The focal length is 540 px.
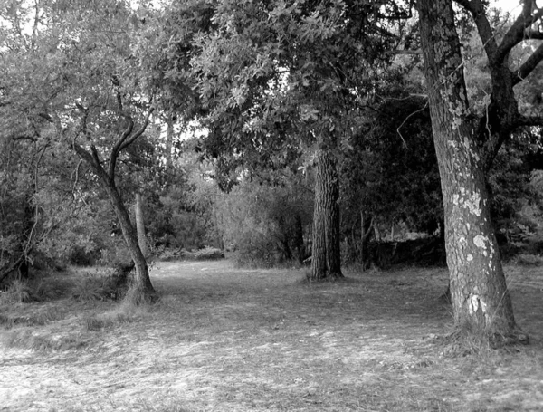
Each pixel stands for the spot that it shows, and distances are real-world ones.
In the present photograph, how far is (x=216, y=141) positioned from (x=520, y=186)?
1028 cm

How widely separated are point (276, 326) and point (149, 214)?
71.0 feet

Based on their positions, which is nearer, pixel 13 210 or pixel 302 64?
pixel 302 64

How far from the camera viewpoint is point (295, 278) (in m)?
16.8

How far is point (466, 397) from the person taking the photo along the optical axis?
4684 mm

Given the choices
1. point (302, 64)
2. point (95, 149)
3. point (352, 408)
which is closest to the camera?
point (352, 408)

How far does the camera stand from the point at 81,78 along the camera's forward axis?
32.6 feet

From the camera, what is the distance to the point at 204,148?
33.1 feet

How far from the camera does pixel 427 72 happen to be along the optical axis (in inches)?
277

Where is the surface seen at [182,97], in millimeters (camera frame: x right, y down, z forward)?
(-1363, -1661, 8211)

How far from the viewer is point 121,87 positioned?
33.6ft

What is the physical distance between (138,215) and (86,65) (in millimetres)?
17184

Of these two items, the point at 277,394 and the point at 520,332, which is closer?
the point at 277,394

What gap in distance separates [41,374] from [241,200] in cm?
1440

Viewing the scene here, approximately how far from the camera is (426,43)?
279 inches

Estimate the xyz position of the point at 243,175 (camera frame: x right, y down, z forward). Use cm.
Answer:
(-96, -108, 1877)

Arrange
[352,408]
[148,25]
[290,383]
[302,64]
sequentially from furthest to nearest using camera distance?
1. [148,25]
2. [302,64]
3. [290,383]
4. [352,408]

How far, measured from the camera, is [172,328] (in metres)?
9.34

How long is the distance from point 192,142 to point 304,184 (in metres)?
9.64

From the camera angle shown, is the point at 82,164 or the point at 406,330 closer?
the point at 406,330

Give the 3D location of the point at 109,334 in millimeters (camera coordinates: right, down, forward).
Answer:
(-2820, 2231, 9320)

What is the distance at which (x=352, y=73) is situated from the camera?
866 cm

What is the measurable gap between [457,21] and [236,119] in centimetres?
547
